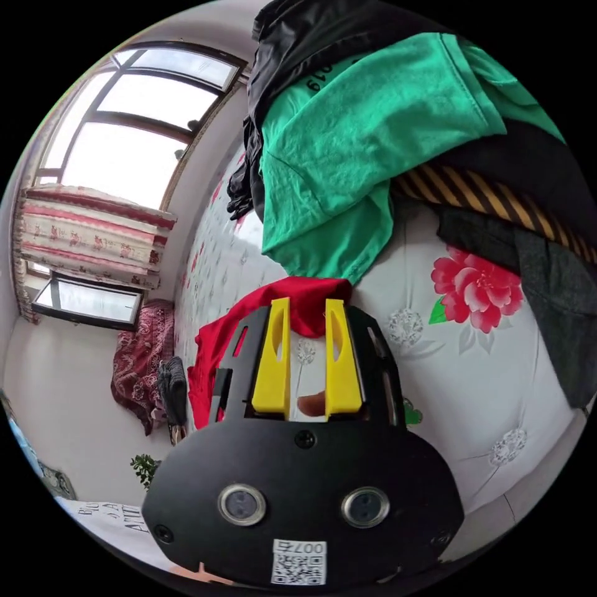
Next: depth of the spot at pixel (207, 273) minus depth of the spot at pixel (268, 232). Give it in millimetres. Roughly is fine. Number only. 418
From the camera, how far is the spot at pixel (385, 259) in millimetres? Roughly is fine. Number only. 141
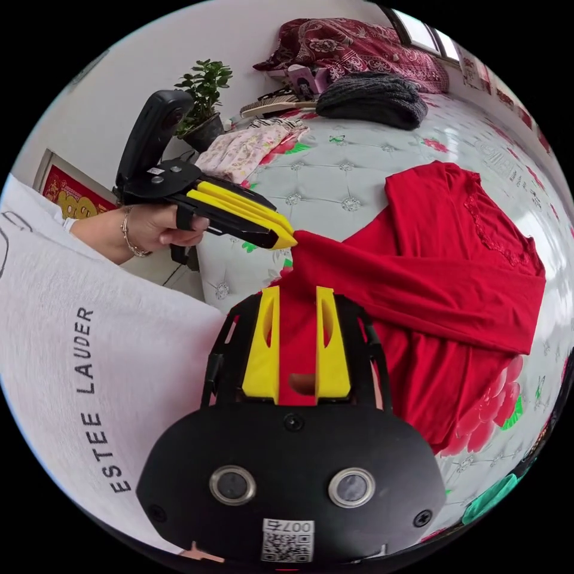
Next: depth of the spot at pixel (274, 239) minus depth of the spot at pixel (231, 214). Give it in millimetres. Roughly is fine. Number only. 20
From the camera, how far is the spot at pixel (296, 353) in millimetres? Roughly is fine. Number only. 204
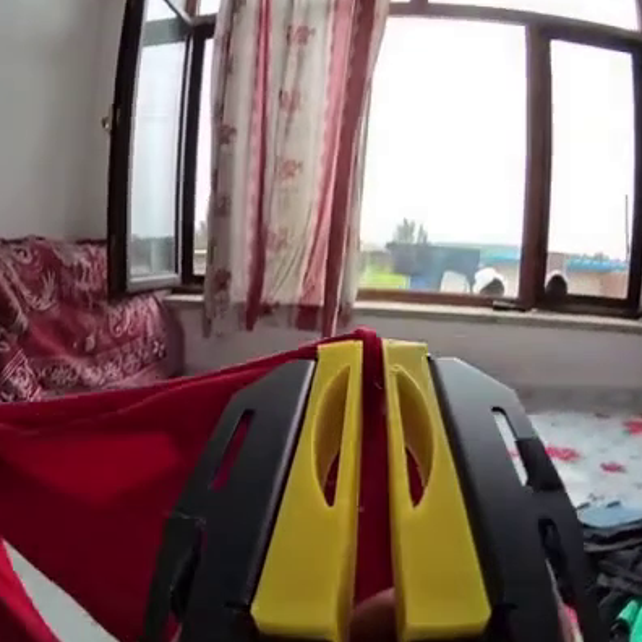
Next: depth of the spot at pixel (597, 226) minus depth of the spot at pixel (18, 286). Give it in millimetres. Roughly is fine. Number only. 521
From the camera, how far is the spot at pixel (522, 271) in millimetres? Roughly is fine. Number only. 1950
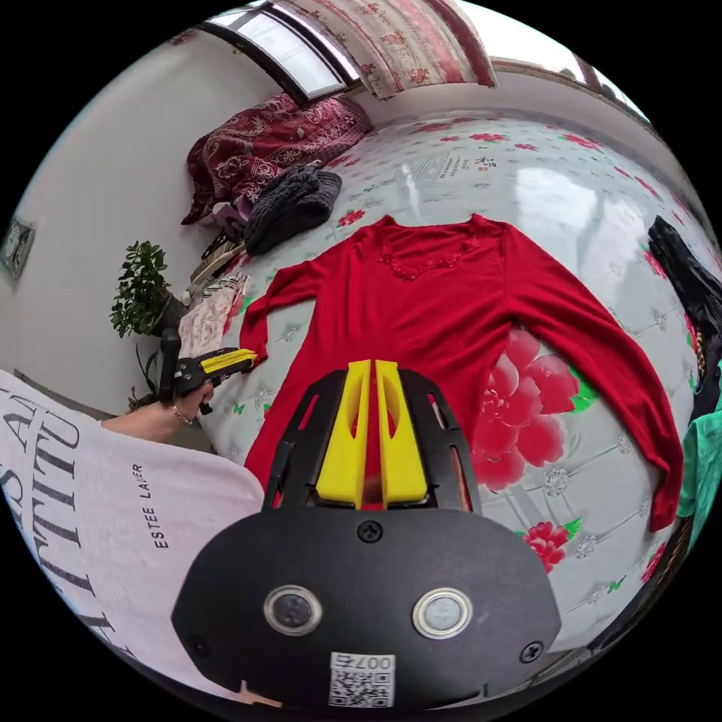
From the camera, how far is the spot at pixel (226, 421) in millimetres? Roughly is fine. Number only. 395
